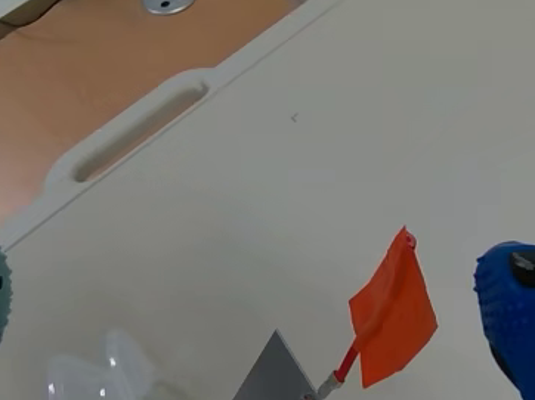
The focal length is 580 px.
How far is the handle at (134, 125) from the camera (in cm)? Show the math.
Real size ≈ 13.5 cm
Edge pixels: (47, 191), (210, 69)
Size in pixels = √((210 − 47)² + (191 − 69)²) = 204 px
Distance from the camera = focal length × real size / size in pixels = 580 × 13.5 / 204 = 38.4 cm
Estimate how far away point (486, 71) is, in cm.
36.5
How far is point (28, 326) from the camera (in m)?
0.308
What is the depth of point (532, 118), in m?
0.345
